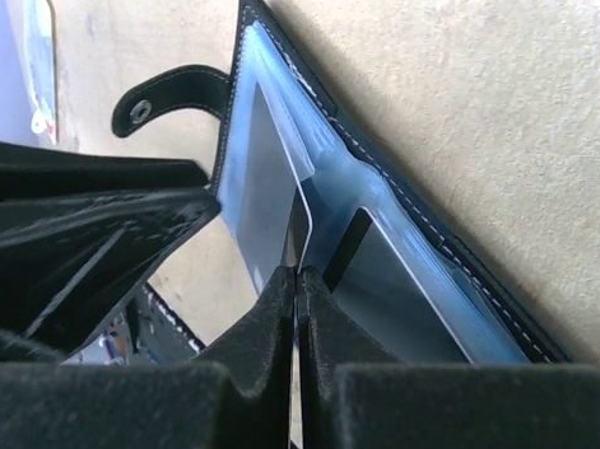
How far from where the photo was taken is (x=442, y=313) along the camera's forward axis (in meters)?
0.12

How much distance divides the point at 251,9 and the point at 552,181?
0.10 metres

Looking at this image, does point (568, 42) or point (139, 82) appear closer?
point (568, 42)

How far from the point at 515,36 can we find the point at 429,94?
25 mm

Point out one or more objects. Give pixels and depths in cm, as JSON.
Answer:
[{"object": "raised sleeve leaf", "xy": [266, 153], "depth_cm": 16.4}]

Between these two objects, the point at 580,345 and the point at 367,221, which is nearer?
the point at 580,345

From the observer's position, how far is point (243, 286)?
236 millimetres

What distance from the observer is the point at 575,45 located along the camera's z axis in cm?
8.9

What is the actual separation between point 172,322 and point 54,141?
297mm

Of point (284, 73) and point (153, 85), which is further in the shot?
point (153, 85)

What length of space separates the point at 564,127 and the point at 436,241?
36mm

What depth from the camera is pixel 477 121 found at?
110mm

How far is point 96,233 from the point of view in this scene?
0.16m

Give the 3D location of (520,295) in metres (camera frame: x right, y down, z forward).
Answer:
(0.050, 0.016, 0.112)

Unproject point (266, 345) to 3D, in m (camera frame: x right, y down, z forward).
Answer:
(-0.006, 0.021, 0.087)

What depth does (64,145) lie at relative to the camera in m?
0.50

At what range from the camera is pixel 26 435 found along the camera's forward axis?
0.103 feet

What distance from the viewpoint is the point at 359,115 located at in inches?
5.50
